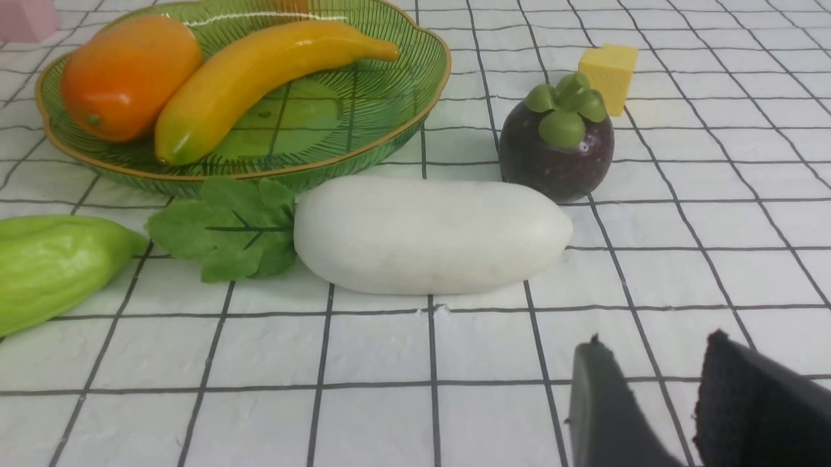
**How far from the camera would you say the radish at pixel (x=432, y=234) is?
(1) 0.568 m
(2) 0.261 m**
2

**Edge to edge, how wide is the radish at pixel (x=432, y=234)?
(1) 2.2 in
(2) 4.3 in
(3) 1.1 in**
1

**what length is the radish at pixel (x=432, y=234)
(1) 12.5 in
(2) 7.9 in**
2

